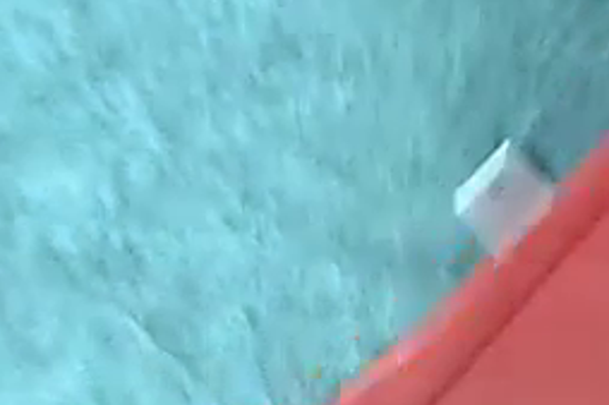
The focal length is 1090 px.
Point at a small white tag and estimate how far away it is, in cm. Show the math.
Pixel: (504, 195)
Edge pixels: (472, 228), (535, 165)
Size in the image = sqrt((535 - 472)^2 + (228 - 165)^2) = 89 px
True size ≈ 1.6 cm
Depth = focal length * true size / size in the image = 1090 * 1.6 / 89 = 19.6 cm
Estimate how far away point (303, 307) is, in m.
0.214
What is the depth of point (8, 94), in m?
0.204
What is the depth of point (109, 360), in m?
0.219
